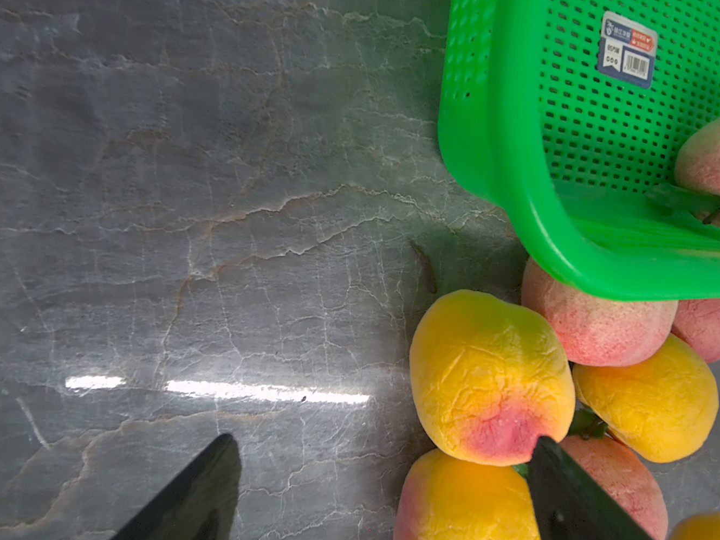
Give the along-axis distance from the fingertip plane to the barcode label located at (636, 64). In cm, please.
Estimated 20.7 centimeters.
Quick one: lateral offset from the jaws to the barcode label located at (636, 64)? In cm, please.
Approximately 17.4 centimeters right.
